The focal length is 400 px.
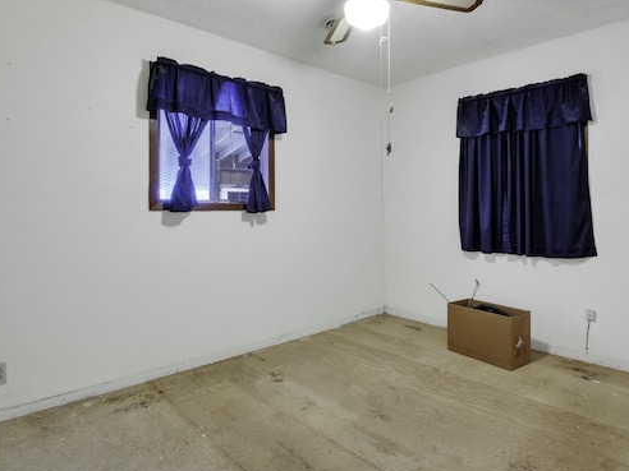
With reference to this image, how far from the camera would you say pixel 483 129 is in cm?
348

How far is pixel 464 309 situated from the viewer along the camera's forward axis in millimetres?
3230

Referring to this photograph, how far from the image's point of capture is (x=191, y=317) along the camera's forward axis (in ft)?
10.2

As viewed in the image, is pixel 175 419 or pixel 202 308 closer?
pixel 175 419

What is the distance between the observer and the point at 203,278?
3183 millimetres

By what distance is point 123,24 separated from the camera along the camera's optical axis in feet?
8.85

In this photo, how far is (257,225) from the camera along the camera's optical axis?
3465 mm

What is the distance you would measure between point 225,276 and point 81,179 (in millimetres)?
1251

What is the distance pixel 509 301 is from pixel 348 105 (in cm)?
250

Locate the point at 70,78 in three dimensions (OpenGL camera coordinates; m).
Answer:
(-1.54, 1.00, -2.53)

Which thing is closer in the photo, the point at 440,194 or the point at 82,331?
the point at 82,331

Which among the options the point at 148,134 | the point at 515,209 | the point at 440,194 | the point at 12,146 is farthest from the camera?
the point at 440,194

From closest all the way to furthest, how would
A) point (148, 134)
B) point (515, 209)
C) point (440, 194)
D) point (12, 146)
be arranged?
point (12, 146) → point (148, 134) → point (515, 209) → point (440, 194)

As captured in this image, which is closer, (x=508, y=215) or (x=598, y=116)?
(x=598, y=116)

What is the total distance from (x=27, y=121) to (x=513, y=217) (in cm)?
363

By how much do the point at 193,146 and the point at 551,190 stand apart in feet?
9.43

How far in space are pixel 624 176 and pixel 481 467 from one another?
2.34 m

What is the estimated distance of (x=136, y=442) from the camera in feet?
7.16

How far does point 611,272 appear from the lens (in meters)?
2.92

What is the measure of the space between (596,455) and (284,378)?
6.15 feet

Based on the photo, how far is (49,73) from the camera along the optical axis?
2457 mm

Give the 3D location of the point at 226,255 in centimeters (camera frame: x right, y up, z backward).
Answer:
(-71, -16, -330)

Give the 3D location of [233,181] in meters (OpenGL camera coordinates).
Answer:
(-0.68, 0.46, -3.36)
